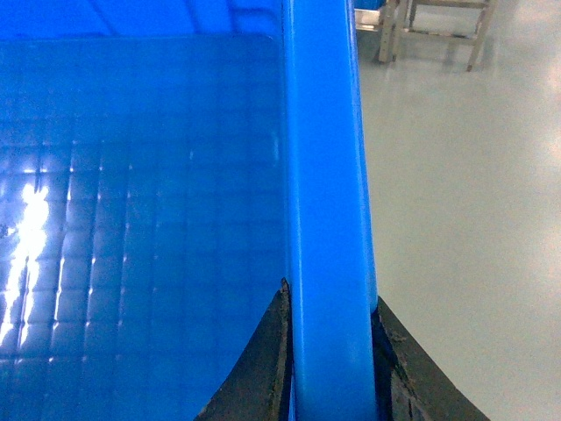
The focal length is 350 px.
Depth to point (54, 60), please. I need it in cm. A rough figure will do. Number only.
27

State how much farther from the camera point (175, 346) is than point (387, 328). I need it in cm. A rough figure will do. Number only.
14

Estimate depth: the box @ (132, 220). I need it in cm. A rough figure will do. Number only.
24

